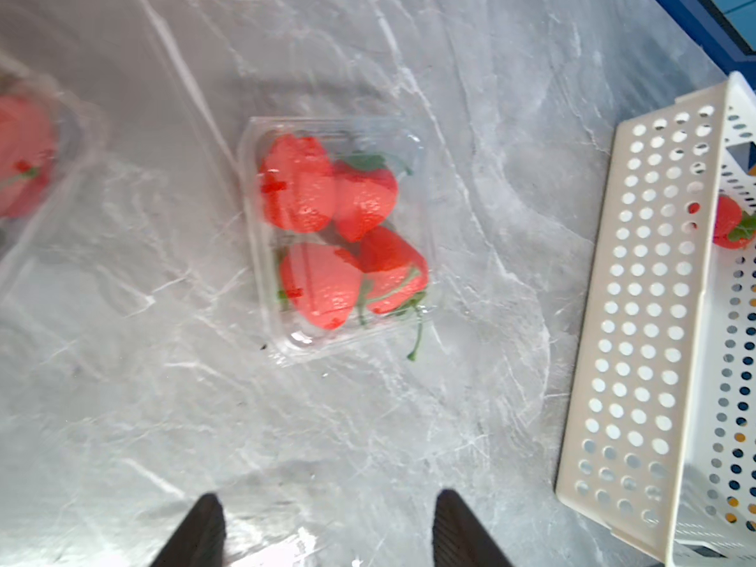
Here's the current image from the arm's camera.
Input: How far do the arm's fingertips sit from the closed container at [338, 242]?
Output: 126 millimetres
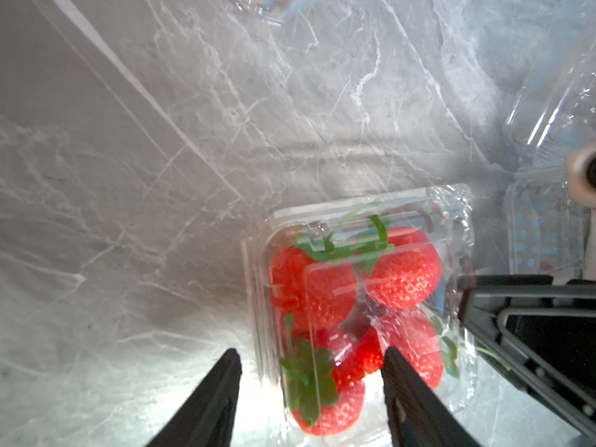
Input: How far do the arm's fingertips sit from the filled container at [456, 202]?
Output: 138 millimetres
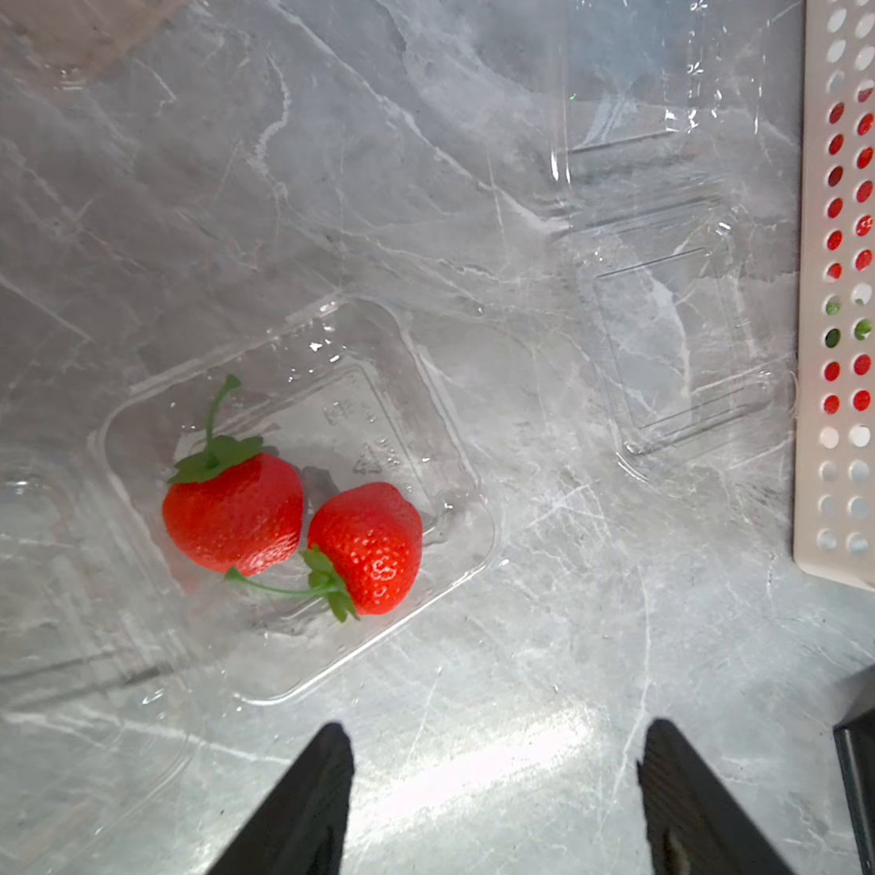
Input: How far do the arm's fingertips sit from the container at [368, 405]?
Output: 142 millimetres
